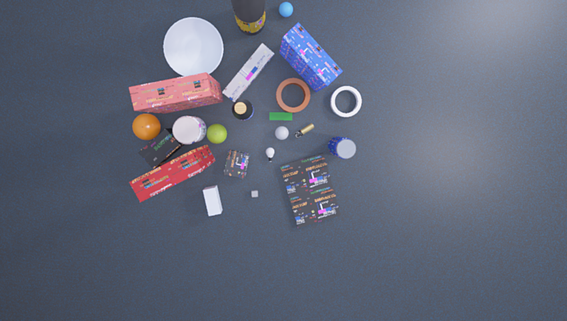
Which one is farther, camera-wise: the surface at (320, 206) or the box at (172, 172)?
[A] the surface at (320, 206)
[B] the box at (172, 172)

A

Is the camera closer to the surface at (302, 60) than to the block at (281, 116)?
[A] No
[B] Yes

B

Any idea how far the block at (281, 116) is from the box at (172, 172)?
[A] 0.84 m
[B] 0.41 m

B

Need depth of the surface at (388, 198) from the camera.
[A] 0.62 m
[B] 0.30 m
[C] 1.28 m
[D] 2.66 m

C

